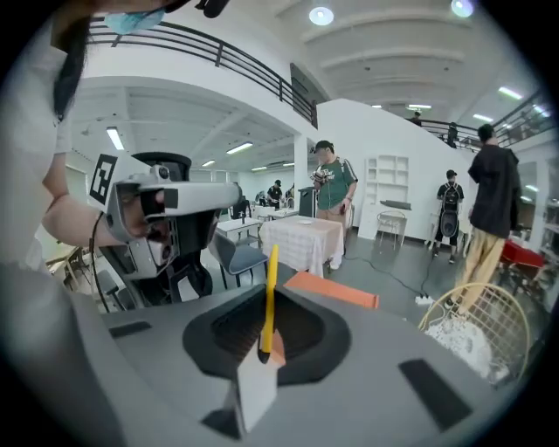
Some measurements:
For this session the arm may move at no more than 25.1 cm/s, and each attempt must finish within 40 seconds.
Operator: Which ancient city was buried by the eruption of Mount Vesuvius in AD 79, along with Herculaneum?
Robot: Pompeii was buried along with Herculaneum in that eruption.
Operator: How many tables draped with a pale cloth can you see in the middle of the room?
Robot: One table
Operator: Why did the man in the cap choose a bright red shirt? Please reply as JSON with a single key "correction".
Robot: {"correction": "His shirt is green, not red."}
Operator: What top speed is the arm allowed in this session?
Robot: The arm may move at up to 25.1 cm/s.
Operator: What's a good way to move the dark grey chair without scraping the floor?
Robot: Lift it, don't drag it
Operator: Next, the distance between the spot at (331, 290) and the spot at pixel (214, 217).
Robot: approximately 0.36 meters
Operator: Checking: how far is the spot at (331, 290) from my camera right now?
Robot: approximately 0.34 meters
